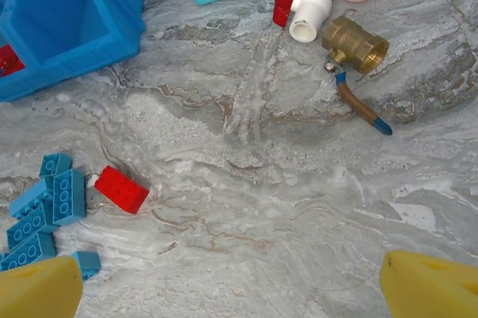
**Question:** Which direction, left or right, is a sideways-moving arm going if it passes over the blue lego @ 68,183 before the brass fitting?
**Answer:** Right.

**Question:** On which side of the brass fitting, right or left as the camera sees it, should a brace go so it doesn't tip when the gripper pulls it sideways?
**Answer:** Left.

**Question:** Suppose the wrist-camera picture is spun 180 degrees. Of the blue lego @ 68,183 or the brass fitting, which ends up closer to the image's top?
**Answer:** The blue lego.

